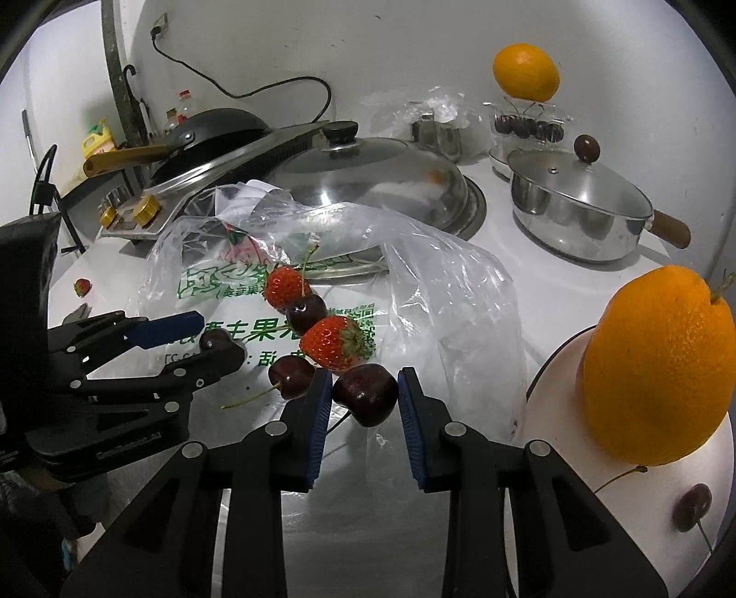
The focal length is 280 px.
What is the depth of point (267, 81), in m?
0.50
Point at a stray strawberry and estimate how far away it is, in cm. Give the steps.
Pixel: (336, 341)
Edges: (317, 362), (356, 323)
Size in pixels = √((356 - 317)² + (362 - 323)²) = 55 px
Physical size ≈ 3.2 cm
Depth = focal length × physical size / size in pixels = 280 × 3.2 / 55 = 16.3 cm
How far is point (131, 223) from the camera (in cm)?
29.6
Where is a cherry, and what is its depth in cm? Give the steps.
Pixel: (305, 310)
Edges: (289, 325), (322, 299)
Size in pixels = √((322 - 289)² + (325 - 299)²) = 42 px
Physical size ≈ 2.9 cm
Depth = focal length × physical size / size in pixels = 280 × 2.9 / 42 = 19.3 cm
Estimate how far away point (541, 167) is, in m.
0.21
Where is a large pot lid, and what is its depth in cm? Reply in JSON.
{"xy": [397, 175], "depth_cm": 25.5}
